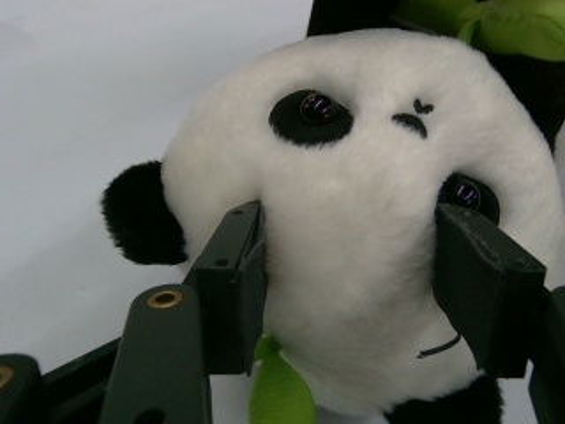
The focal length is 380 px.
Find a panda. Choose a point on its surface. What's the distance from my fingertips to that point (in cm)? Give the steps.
Where the fingertips would meet: at (350, 237), depth ~ 11.4 cm
Panda: at (371, 126), depth ~ 12.0 cm
Forward = object depth - fingertip depth = 12.0 - 11.4 = 0.6 cm
Right of the fingertips ~ 0.7 cm
Down from the fingertips ~ -3.4 cm
Straight-line distance = sqrt(forward**2 + right**2 + down**2) = sqrt(0.6**2 + 0.7**2 + (-3.4)**2) = 3.5 cm
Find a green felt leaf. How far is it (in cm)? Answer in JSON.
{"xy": [283, 403], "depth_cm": 11.6}
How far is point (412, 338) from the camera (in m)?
0.103
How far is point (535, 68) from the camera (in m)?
0.143
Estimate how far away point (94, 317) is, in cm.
15.5
